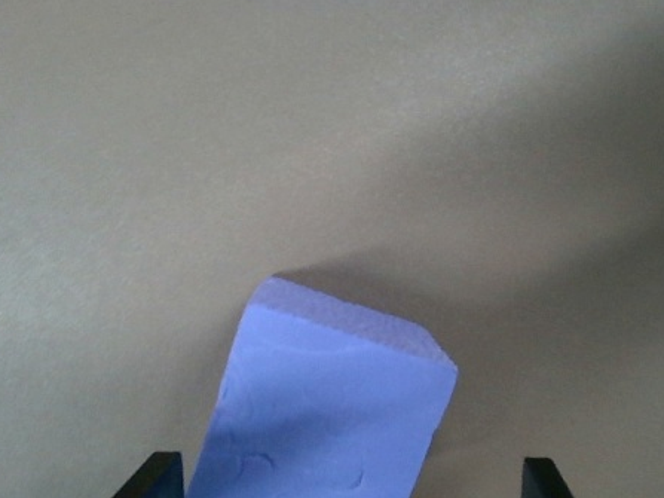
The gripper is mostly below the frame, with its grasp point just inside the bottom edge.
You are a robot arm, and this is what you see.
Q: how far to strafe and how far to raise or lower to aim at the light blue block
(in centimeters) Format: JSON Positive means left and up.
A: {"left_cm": 0.3, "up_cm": 3.2}
